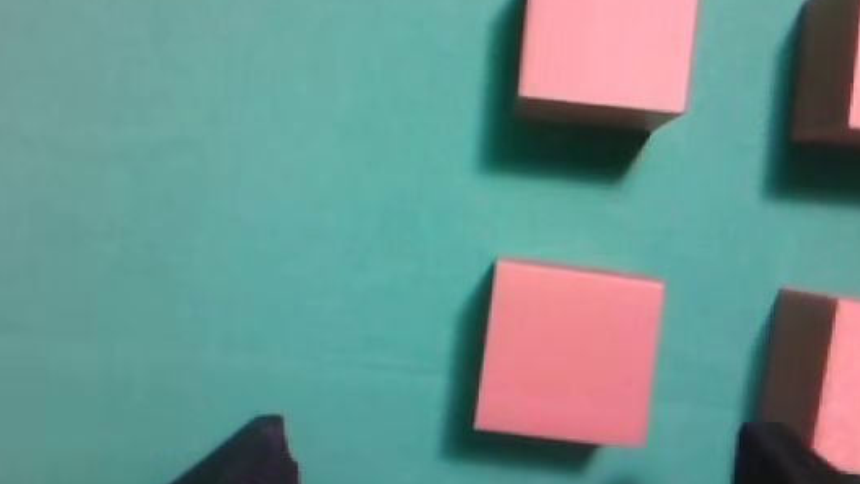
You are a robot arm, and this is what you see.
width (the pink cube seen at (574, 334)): 29 millimeters
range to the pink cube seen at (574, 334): 138 millimeters
